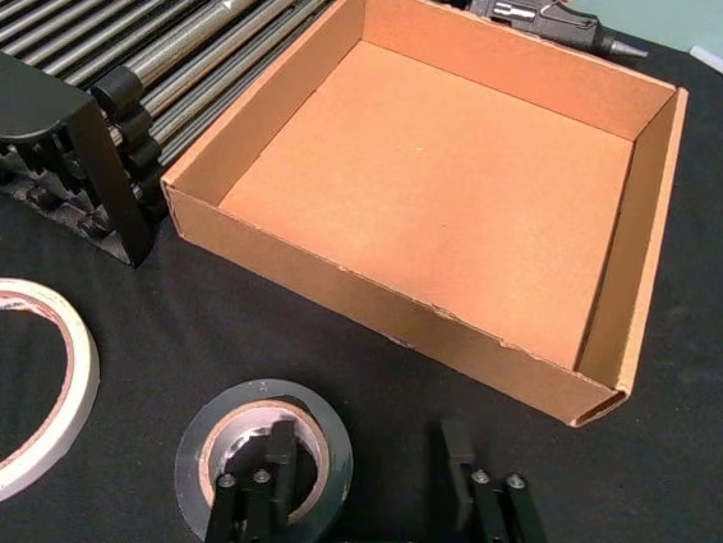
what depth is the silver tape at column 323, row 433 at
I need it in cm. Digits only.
17.9
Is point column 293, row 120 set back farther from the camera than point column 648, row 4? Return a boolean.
False
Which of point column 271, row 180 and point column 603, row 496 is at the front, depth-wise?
point column 603, row 496
